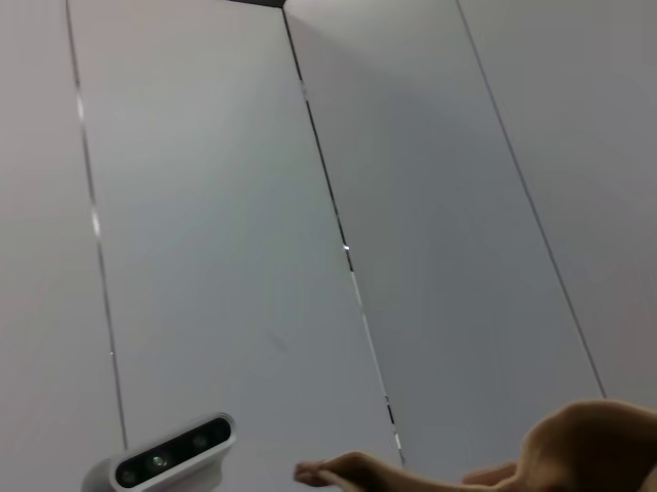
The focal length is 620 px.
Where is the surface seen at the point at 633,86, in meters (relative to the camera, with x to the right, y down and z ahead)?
(0.324, -0.175, 0.682)

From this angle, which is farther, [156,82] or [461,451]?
[156,82]

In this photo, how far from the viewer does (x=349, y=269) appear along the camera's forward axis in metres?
1.086

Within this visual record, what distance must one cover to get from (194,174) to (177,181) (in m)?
0.034

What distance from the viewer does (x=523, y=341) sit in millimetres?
786

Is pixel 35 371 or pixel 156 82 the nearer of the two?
pixel 35 371

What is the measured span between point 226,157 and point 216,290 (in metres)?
0.243

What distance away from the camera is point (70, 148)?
37.09 inches

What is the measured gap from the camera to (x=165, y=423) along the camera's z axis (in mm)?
848

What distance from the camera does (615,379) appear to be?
67.1 cm

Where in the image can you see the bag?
(590, 446)

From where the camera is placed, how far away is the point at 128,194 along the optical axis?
0.956 metres

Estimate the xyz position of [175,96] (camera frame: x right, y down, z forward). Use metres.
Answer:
(-0.272, -0.256, 1.060)

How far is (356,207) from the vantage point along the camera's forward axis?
1103 millimetres

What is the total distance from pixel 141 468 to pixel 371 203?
2.412 feet

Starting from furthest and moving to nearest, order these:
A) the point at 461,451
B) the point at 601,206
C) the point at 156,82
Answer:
the point at 156,82, the point at 461,451, the point at 601,206

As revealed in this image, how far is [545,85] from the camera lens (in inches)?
30.45

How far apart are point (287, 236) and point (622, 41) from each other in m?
0.576
